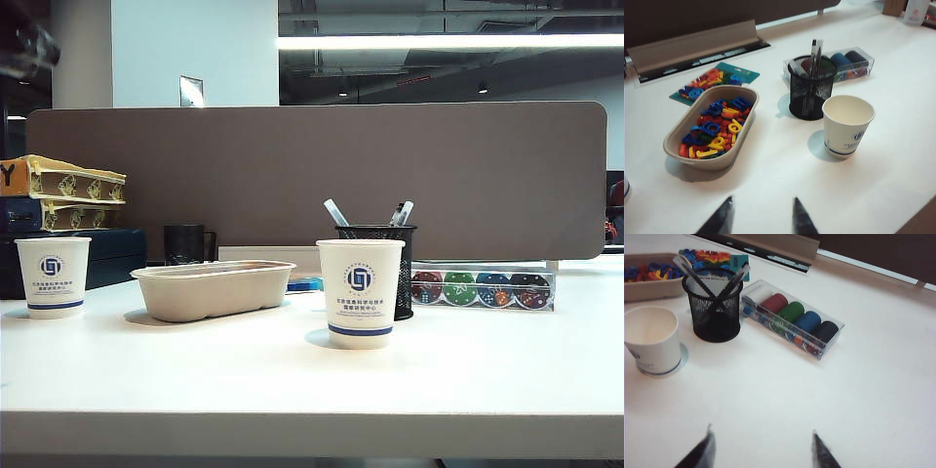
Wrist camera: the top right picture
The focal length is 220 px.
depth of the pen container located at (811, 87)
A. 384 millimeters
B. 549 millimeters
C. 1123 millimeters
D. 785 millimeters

A

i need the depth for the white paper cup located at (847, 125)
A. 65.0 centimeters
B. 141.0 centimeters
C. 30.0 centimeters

C

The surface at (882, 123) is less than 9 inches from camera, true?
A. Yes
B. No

B

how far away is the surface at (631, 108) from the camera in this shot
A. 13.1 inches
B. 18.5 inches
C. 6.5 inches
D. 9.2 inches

B

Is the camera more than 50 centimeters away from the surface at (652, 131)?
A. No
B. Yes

A

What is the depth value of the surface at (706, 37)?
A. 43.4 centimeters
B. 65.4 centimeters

B

